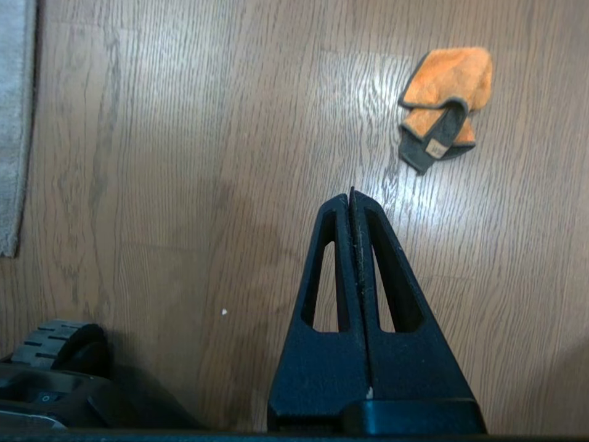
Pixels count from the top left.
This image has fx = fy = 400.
what is distance of the floor at column 199, row 184 to the camera
Answer in inches. 22.5 inches.
Where along the depth axis is point column 138, row 146, counting from the camera? Answer in inches. 22.7 inches.
What's the camera's distance to the small tan tag at column 434, row 147? Answer in inches. 20.3 inches.
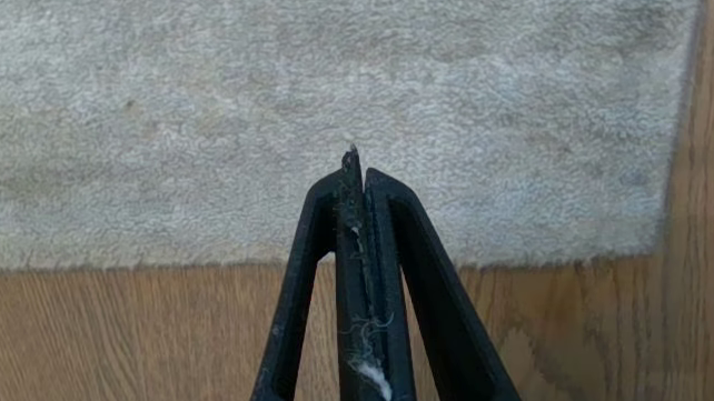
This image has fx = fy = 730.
what is distance of point column 498, row 277 to the camera
Answer in inches. 20.0 inches.
Where along the depth axis is point column 251, row 26, counting from the camera? Answer in inches. 17.0 inches.
What's the camera's distance to point column 72, row 3? Answer in inches. 16.6 inches.
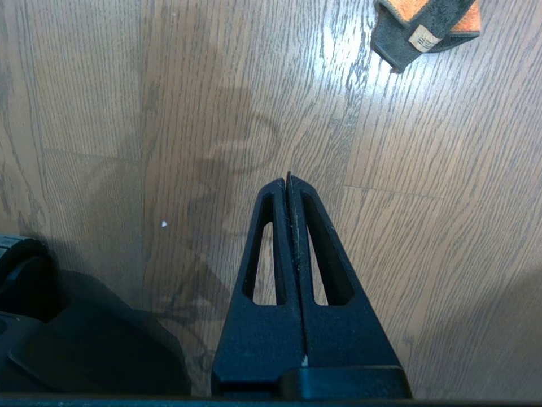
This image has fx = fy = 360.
what is distance of the floor at column 459, row 169 to the camera
Answer in inches. 17.5 inches.
Where along the depth axis is point column 110, row 146, counting from the camera? Answer in inches. 17.6 inches.
What's the camera's distance to the little tag at column 420, row 40? Answer in inches. 14.4 inches.
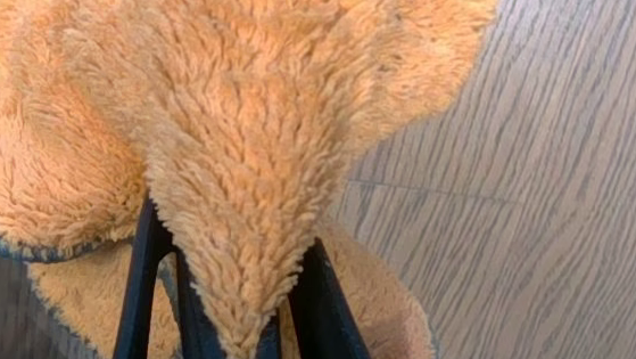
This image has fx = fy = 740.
what is distance of point column 449, row 145 to the camera
Answer in inches. 18.8 inches.
Where along the depth axis is point column 402, row 231, counting from the camera? Answer in inches. 19.4 inches.
What's the camera's distance to point column 584, row 74? Answer in inches. 18.4 inches.
